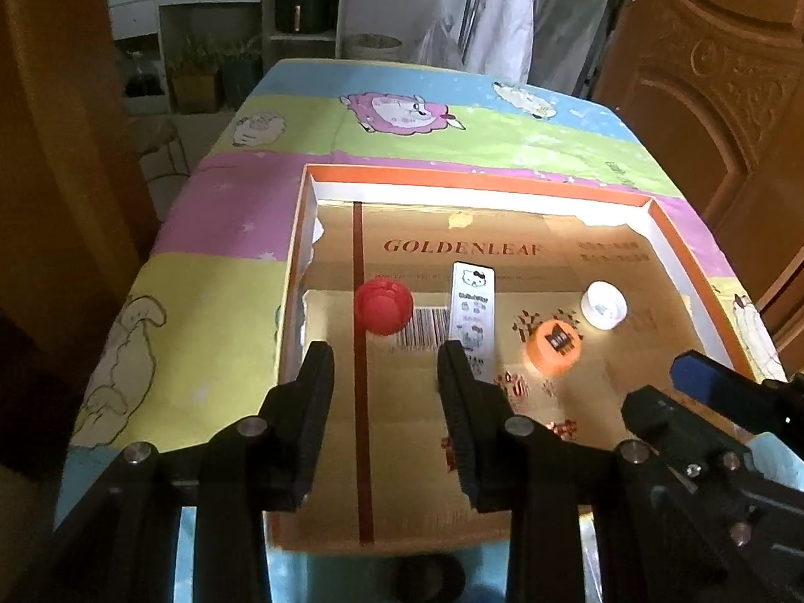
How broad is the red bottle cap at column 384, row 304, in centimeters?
3.1 centimeters
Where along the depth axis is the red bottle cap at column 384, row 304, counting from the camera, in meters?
0.201 meters
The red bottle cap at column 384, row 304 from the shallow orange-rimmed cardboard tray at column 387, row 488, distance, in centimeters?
9.3 centimeters
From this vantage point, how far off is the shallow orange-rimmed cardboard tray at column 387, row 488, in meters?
0.151 meters
